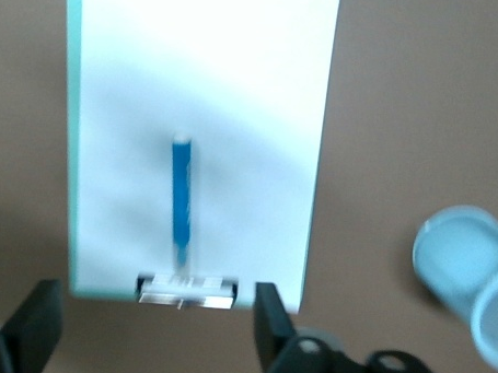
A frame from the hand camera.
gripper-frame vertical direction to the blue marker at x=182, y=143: up
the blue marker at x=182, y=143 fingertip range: 8.4 inches
